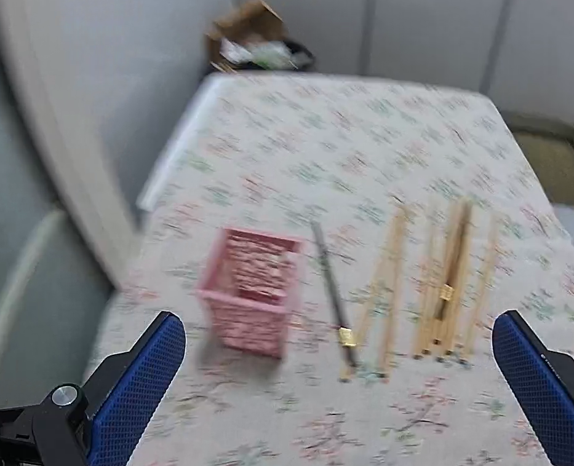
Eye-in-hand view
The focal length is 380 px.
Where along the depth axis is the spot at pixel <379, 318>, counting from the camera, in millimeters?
384 millimeters
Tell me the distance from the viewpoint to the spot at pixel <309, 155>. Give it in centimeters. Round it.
56 centimeters
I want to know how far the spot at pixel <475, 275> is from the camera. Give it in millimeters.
411 millimeters
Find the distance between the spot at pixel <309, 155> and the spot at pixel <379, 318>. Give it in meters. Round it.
0.28 meters
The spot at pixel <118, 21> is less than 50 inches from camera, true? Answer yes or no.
yes
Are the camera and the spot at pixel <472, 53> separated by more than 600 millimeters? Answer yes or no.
yes
